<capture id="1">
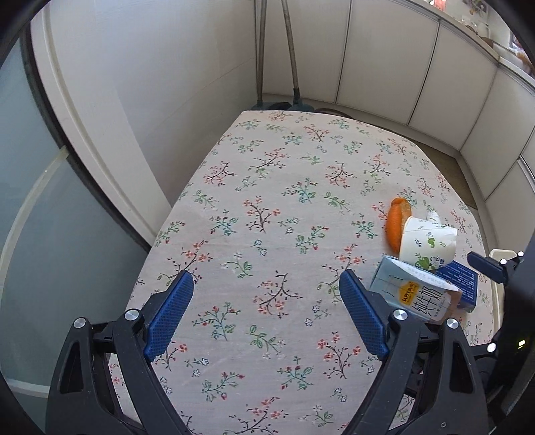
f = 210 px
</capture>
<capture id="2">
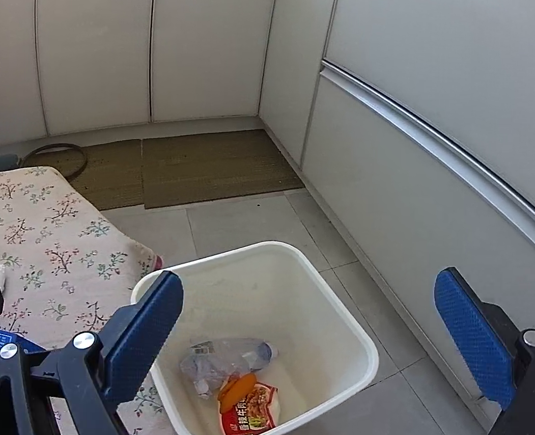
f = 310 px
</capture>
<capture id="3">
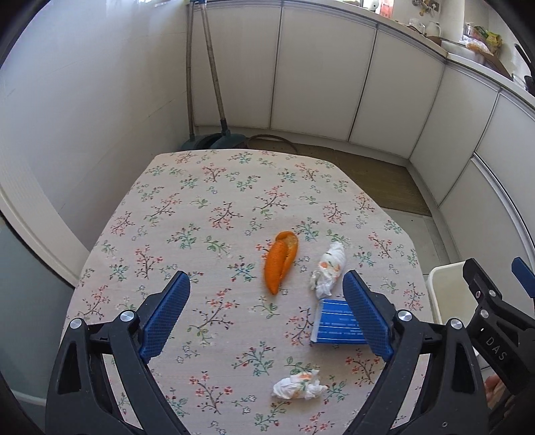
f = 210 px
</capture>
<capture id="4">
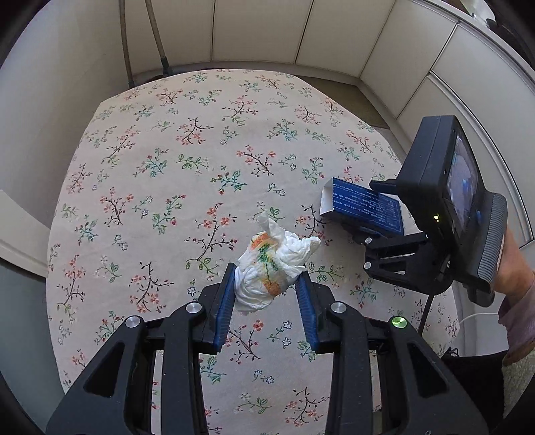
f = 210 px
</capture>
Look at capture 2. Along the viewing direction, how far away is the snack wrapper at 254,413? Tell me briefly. The snack wrapper at 254,413 sits about 422 millimetres away.
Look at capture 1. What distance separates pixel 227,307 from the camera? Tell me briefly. It's about 219 millimetres away.
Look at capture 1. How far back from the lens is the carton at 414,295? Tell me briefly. Maybe 177 millimetres.
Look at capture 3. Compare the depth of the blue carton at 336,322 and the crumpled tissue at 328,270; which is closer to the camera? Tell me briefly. The blue carton is closest.
